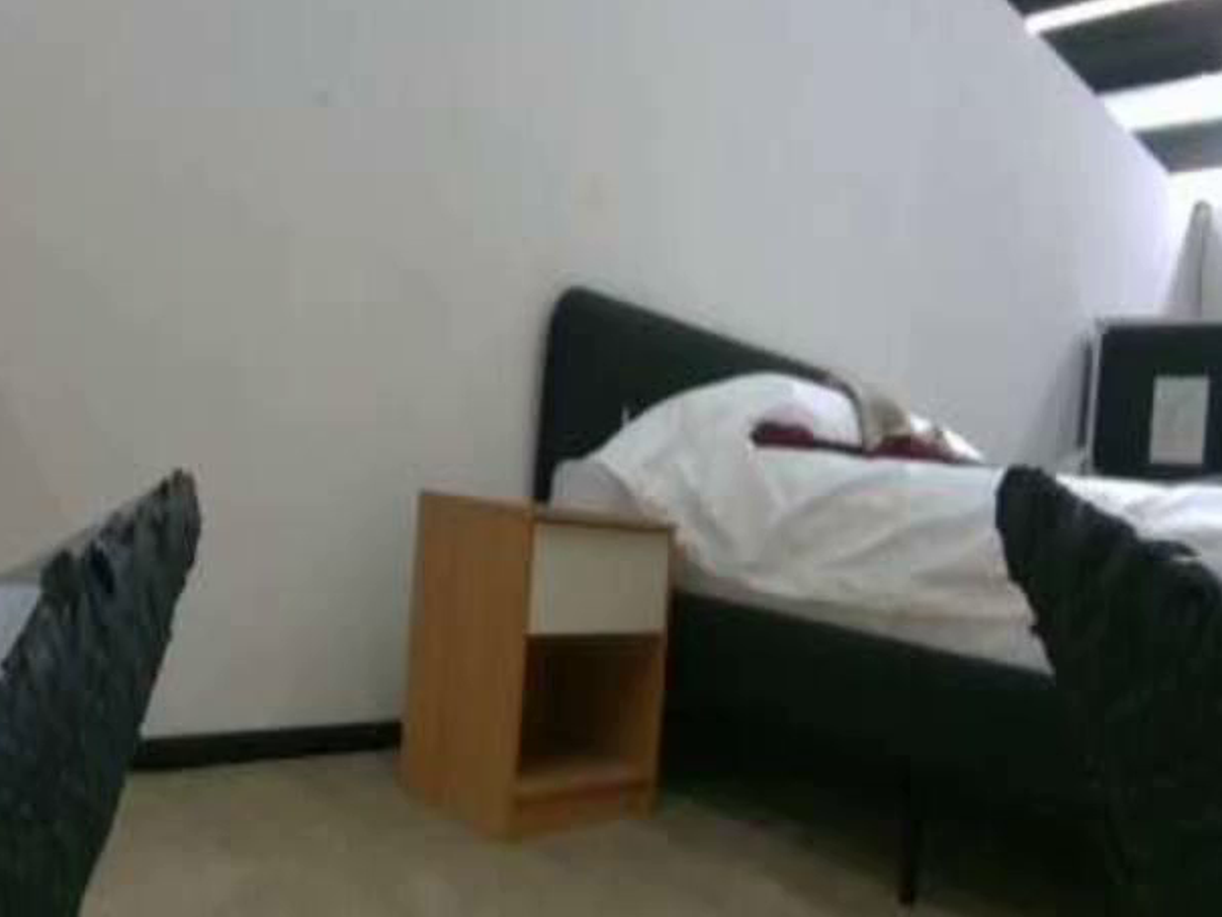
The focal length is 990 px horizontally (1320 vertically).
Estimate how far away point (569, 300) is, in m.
2.327
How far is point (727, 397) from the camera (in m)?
2.152
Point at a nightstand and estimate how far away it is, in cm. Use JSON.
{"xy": [539, 600], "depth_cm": 170.7}
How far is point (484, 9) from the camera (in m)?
2.171
